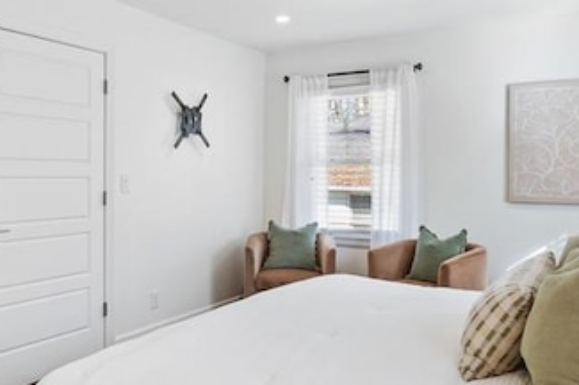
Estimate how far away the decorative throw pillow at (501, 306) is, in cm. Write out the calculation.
Edges: (536, 252), (491, 377)
Physical span ≈ 36.8 cm
Apparent span = √((536 - 491)² + (377 - 252)²) = 133 px
Focal length ≈ 560 px
Distance = focal length × physical span / apparent span = 560 × 36.8 / 133 = 154.9 cm
